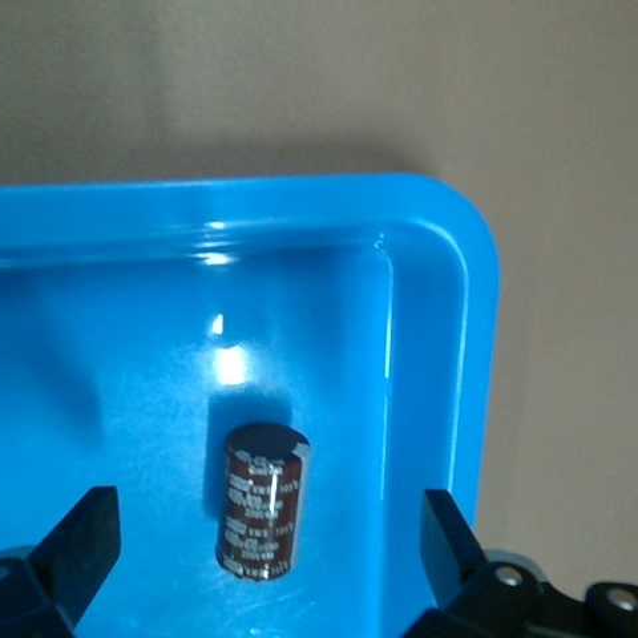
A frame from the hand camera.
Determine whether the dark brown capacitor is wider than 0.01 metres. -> yes
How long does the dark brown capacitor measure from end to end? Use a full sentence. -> The span of the dark brown capacitor along its longest direction is 0.053 metres.
